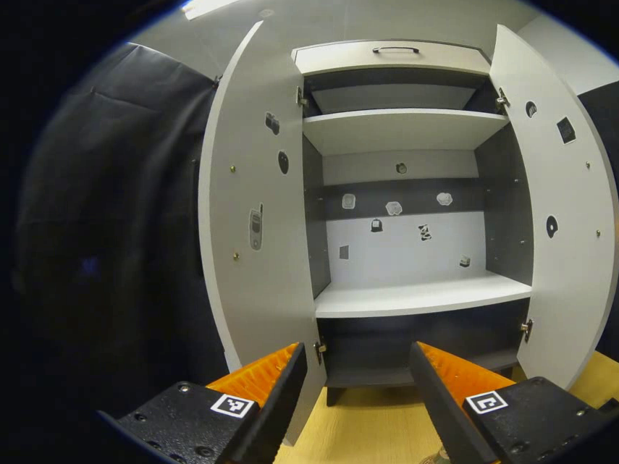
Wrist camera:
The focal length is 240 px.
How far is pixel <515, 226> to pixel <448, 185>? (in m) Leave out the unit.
0.258
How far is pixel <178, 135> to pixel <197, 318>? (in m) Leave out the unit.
0.727
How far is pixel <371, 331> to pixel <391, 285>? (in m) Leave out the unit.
0.202
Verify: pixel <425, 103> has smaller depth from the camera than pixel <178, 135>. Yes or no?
Yes.
